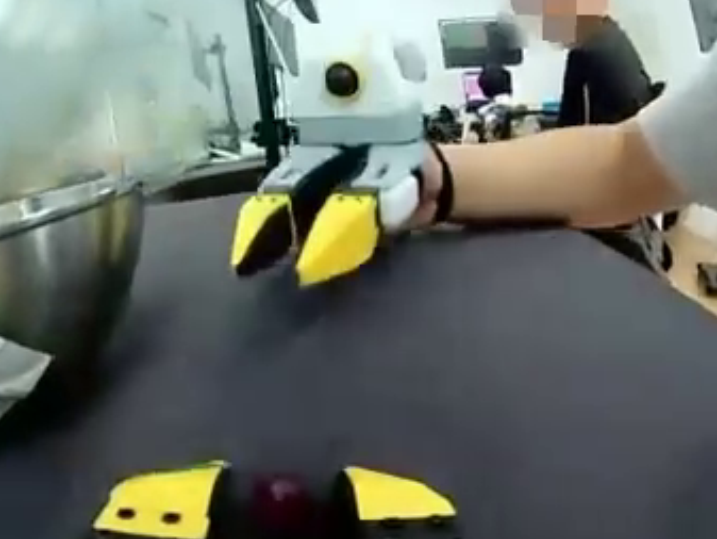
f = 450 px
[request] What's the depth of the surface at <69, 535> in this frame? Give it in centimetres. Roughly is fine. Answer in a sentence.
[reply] I'd estimate 10 cm.
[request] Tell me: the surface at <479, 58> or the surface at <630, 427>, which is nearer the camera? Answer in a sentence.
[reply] It's the surface at <630, 427>.
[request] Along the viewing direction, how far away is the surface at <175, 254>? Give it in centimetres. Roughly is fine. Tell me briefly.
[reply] Depth: 41 cm.
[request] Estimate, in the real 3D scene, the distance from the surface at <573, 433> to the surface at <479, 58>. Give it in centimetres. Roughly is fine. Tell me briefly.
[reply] Estimated: 334 cm.
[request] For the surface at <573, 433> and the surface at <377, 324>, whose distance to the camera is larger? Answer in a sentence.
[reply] It would be the surface at <377, 324>.
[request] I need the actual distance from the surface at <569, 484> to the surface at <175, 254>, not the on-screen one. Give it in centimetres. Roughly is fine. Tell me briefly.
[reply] Best guess: 39 cm.
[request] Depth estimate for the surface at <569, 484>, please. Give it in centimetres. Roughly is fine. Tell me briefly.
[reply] Approximately 12 cm.
